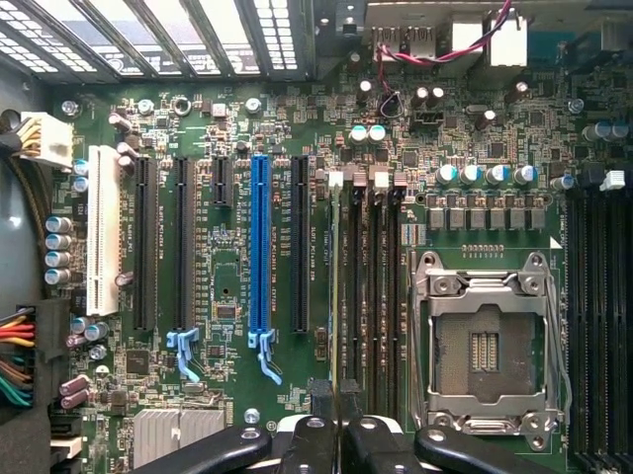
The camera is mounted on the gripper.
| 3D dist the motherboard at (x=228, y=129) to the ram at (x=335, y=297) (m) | 0.107 |
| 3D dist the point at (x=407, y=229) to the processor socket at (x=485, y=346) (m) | 0.073 |
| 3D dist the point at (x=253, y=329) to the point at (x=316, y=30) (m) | 0.153 |
